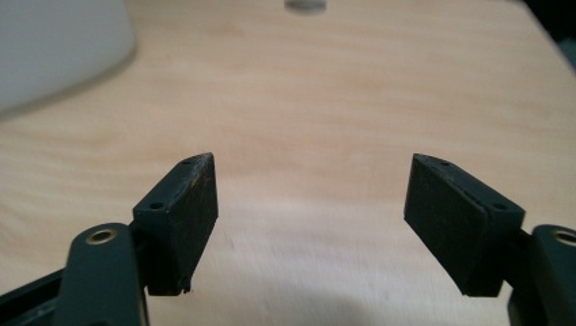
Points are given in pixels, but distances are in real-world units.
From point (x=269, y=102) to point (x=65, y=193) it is 16.4 centimeters.
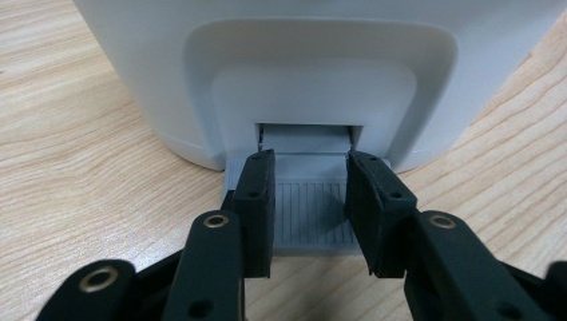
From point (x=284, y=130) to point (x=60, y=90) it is 14.0 centimeters.
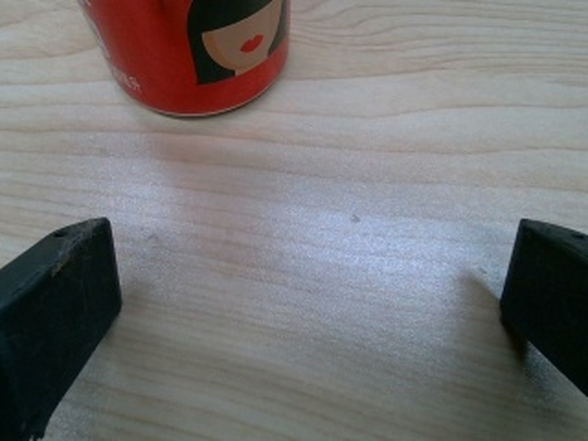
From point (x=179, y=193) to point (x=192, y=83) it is 3.0 centimeters.
